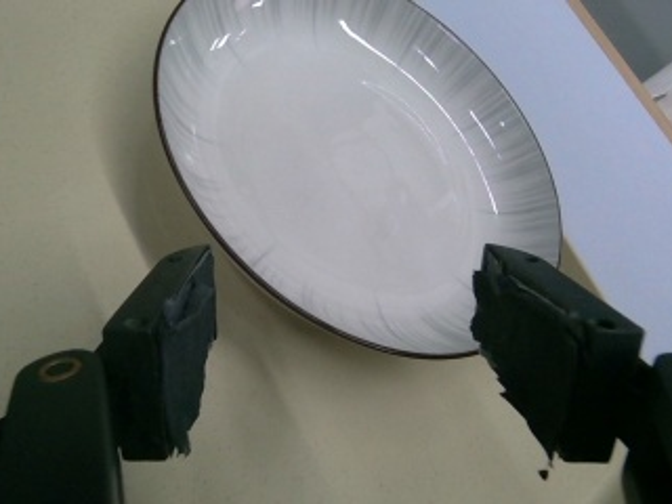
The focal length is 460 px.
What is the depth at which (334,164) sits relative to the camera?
0.199 metres

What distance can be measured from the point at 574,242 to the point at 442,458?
167mm

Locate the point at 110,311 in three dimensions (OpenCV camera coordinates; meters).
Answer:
(-0.070, 0.019, 0.137)

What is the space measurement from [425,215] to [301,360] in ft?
0.299

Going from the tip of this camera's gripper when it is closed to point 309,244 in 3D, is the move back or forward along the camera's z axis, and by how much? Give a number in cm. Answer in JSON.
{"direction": "forward", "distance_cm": 6.4}

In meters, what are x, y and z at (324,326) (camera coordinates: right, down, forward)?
(-0.004, 0.022, 0.133)

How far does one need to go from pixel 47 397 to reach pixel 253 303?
0.340 ft

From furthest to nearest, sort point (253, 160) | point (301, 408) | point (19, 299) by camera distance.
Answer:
point (253, 160) > point (301, 408) > point (19, 299)

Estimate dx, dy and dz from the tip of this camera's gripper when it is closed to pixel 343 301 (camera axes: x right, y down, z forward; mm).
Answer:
(1, 12, 56)

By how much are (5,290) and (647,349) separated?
12.19 inches

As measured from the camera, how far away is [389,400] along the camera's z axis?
0.560ft

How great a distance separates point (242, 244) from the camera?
159mm

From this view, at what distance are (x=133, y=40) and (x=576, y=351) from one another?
19.2 cm

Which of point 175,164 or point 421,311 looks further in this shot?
point 421,311

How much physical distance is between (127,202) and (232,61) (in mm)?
75

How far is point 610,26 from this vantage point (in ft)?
5.486

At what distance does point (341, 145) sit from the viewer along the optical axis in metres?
0.205

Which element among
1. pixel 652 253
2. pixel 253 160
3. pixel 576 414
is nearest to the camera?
pixel 576 414

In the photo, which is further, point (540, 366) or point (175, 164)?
point (175, 164)

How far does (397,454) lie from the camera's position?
0.164 metres

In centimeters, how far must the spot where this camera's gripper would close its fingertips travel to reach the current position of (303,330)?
5.9

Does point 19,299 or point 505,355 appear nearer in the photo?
point 505,355

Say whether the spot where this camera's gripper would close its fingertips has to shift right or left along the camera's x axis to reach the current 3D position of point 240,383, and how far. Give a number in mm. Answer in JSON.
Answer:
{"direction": "left", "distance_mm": 33}

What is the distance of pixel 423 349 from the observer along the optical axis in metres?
0.149

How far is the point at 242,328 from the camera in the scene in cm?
15.5

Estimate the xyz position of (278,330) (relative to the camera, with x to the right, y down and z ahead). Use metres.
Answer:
(-0.021, 0.028, 0.161)

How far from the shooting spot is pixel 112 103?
16.6cm
